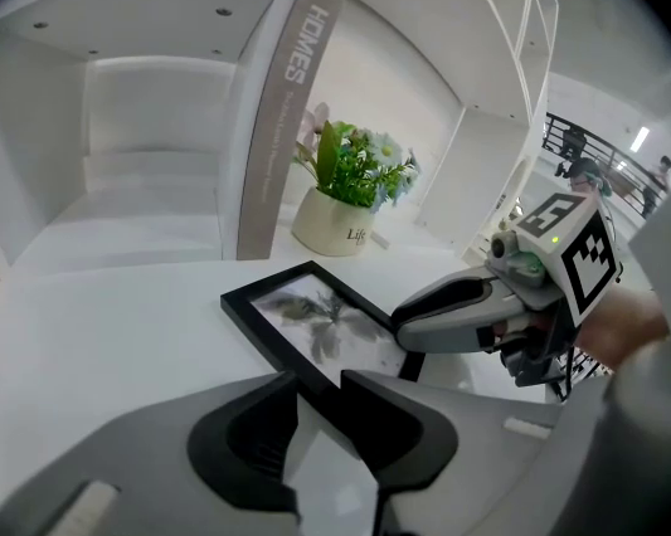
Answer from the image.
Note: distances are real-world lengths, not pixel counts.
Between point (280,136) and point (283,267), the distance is 0.136 m.
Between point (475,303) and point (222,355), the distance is 0.193 m.
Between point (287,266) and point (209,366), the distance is 0.141 m.
